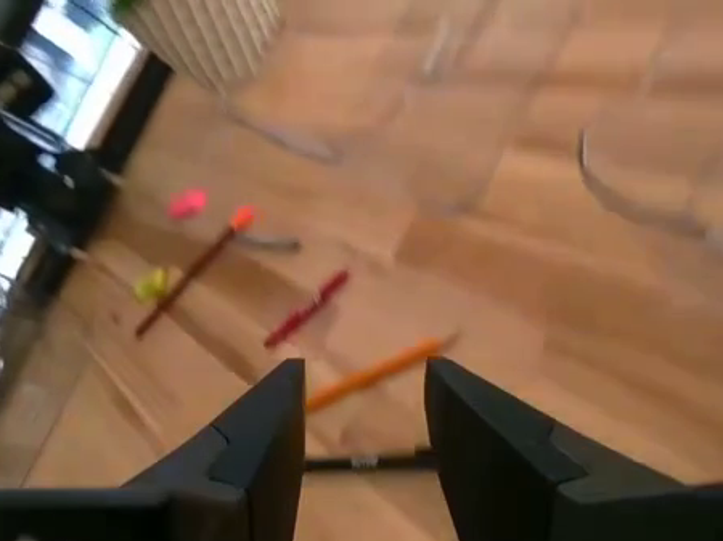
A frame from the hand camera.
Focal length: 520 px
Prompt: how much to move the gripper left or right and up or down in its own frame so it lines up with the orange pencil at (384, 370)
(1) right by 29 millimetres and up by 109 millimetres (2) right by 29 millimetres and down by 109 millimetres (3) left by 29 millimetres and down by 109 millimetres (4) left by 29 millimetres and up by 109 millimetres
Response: 2

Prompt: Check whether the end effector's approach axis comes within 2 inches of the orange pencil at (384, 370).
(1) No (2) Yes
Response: 1

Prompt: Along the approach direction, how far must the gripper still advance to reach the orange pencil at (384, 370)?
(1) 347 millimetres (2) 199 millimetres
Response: 2

